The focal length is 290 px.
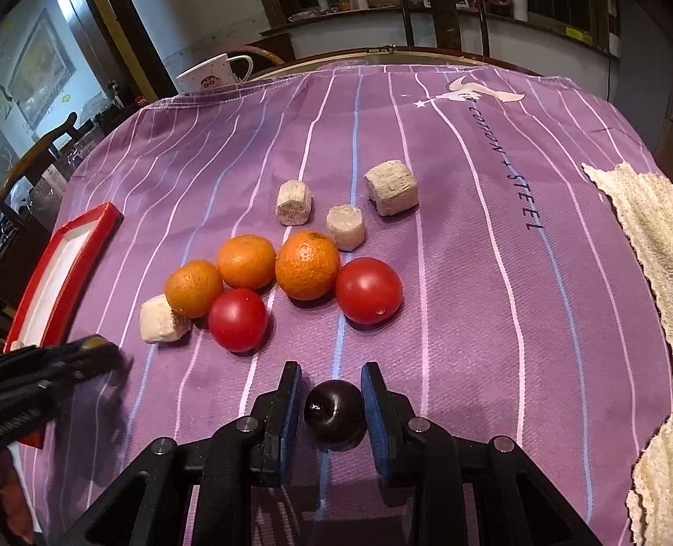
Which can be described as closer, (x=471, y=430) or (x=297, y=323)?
(x=471, y=430)

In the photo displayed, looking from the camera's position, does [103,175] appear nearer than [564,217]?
No

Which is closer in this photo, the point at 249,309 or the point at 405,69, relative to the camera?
the point at 249,309

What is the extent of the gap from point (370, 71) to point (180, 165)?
32.2cm

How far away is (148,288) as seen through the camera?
191mm

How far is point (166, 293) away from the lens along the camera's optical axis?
0.462 feet

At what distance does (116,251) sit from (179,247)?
0.105 metres

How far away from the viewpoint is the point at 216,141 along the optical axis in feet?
1.059

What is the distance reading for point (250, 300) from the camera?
0.445 feet

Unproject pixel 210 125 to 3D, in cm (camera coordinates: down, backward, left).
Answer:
(-24.1, -37.9, 19.7)

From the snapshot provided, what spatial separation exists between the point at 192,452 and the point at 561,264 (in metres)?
0.202

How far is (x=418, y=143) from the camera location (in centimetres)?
21.9

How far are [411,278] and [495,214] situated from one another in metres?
0.074

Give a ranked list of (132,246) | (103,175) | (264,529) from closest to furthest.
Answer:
(264,529) → (132,246) → (103,175)

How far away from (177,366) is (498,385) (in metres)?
0.174

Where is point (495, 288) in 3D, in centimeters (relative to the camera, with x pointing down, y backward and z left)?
(0.7, -13.4, -8.5)

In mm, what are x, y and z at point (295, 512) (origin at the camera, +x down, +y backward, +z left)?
(104, -91, 17)

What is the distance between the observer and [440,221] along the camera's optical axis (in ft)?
0.535

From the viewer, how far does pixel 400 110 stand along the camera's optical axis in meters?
0.264

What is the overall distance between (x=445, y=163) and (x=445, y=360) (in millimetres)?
144

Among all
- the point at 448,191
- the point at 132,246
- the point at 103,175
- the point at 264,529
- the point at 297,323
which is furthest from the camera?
the point at 103,175

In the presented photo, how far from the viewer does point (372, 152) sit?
22.4 centimetres

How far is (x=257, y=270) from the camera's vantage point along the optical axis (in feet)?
0.491
